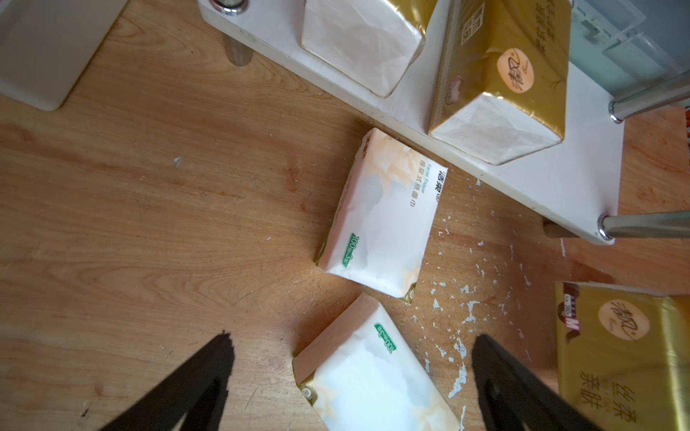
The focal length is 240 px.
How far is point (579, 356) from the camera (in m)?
0.23
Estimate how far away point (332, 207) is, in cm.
26.1
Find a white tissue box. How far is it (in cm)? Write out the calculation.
Location: (375, 244)
Edges: (362, 284), (412, 149)
Size in the image = √((412 − 362)² + (284 − 149)²) = 144 px
True size ≈ 12.9 cm
Depth = focal length × true size / size in the image = 240 × 12.9 / 144 = 21.5 cm
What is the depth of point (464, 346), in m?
0.29
